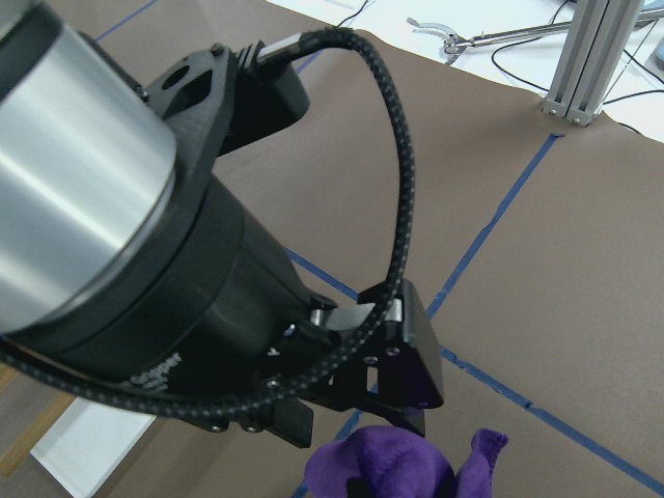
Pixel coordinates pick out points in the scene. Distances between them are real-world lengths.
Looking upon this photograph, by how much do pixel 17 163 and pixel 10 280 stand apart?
31 mm

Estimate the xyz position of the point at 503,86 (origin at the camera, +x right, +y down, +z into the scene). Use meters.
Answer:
(0.250, -0.236, 0.704)

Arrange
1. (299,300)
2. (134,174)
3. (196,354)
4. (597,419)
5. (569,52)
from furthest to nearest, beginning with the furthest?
(569,52) → (597,419) → (299,300) → (196,354) → (134,174)

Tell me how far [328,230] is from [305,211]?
46mm

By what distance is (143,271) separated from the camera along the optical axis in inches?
5.33

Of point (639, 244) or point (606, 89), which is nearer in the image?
point (639, 244)

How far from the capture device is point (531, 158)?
627mm

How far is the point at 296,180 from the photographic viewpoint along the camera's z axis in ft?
2.16

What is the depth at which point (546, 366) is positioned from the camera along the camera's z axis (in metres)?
0.48

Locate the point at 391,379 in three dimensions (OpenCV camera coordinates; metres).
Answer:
(0.025, 0.056, 0.205)

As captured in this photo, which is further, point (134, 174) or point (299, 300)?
point (299, 300)

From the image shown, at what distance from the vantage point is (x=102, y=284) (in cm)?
13.1

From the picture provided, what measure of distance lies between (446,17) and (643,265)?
2.234 ft

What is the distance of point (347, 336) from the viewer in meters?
0.18

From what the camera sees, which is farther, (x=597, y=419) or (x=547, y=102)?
(x=547, y=102)

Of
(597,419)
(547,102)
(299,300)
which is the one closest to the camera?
(299,300)

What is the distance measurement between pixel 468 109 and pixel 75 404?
2.047 feet

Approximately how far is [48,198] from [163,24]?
3.052 feet

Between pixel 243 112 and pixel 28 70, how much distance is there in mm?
104

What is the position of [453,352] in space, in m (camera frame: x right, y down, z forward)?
(0.126, 0.110, 0.503)

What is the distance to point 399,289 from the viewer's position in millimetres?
191

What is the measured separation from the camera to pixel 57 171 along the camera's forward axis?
11.6 centimetres

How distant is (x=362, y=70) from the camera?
0.77 metres
